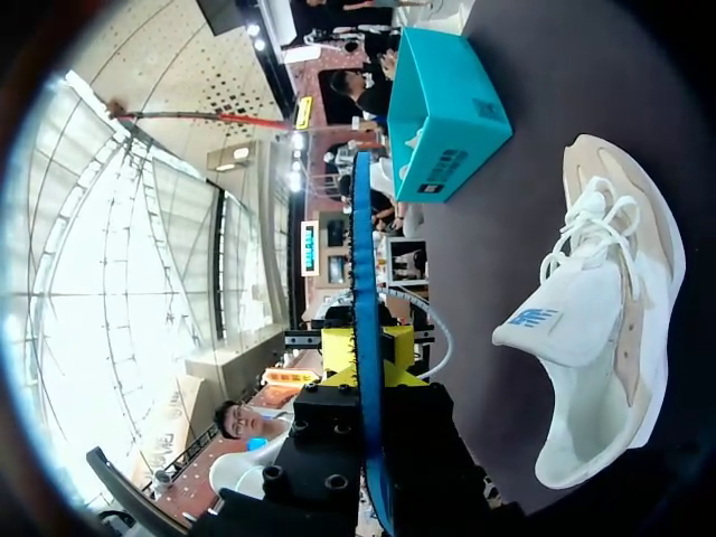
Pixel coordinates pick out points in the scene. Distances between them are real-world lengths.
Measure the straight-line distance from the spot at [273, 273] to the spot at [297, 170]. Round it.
about 3.2 metres
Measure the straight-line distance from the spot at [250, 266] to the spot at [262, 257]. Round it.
about 0.5 metres
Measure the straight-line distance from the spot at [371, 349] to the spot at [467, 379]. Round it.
about 0.5 metres
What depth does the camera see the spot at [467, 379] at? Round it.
about 0.5 metres
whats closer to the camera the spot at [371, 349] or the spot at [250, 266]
the spot at [371, 349]
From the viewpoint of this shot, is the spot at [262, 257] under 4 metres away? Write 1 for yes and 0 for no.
0
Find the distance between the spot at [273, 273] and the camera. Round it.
about 6.9 metres
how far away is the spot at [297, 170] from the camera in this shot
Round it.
about 6.3 metres
